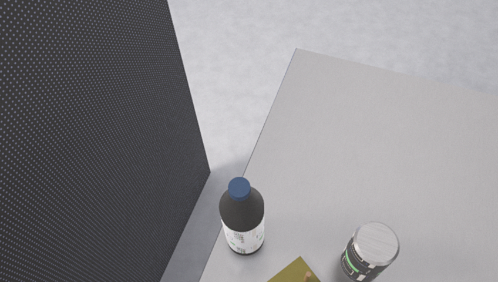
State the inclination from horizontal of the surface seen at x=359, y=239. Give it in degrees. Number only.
2
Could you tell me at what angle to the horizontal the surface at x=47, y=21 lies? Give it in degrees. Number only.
90
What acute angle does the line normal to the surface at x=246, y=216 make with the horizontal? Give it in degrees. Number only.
26
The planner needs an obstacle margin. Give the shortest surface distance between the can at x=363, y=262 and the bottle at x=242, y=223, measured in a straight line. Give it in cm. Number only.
13
